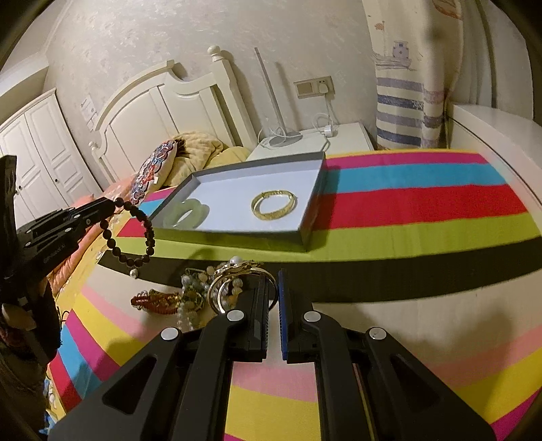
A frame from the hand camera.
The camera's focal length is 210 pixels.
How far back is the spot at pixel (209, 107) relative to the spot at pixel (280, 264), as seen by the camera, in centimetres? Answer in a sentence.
The spot at pixel (209, 107) is 71.8 centimeters farther back.

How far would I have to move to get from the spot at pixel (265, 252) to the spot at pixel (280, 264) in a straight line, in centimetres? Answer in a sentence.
The distance is about 2.7 centimeters.

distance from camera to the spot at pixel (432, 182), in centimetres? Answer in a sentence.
Its depth is about 22.3 centimeters.

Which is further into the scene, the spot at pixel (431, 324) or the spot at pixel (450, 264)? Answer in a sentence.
The spot at pixel (450, 264) is deeper.

